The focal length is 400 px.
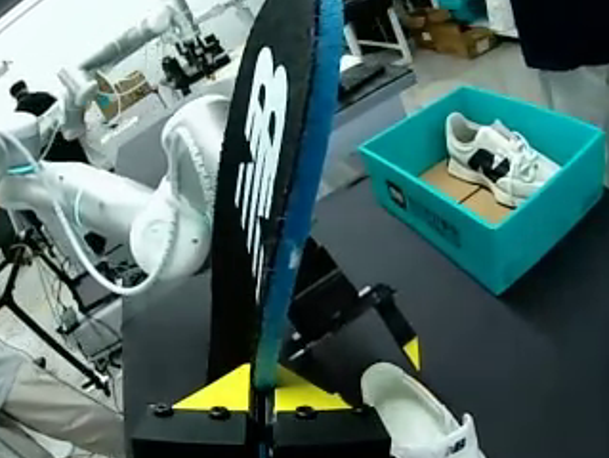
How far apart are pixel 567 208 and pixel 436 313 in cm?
27.3

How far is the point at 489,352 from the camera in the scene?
495mm

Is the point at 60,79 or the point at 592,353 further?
the point at 60,79

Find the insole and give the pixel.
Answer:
(262, 170)

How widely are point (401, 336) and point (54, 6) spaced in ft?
15.856

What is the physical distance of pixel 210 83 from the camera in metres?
2.007

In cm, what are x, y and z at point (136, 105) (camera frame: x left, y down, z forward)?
(183.7, -136.6, 401.1)

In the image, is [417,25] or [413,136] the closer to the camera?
[413,136]

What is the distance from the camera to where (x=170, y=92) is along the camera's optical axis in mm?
4014

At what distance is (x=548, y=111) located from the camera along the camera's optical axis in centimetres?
60.3

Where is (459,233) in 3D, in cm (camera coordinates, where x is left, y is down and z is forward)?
(-23.2, 0.8, 57.2)

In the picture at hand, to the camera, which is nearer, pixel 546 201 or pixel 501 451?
pixel 501 451

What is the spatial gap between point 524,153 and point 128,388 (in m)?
0.871

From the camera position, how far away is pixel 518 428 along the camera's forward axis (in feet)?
1.300

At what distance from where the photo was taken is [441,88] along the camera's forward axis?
9.555 feet

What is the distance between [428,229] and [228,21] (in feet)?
13.005

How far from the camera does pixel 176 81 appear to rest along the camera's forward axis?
3449 millimetres

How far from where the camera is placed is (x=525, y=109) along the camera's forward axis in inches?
25.67
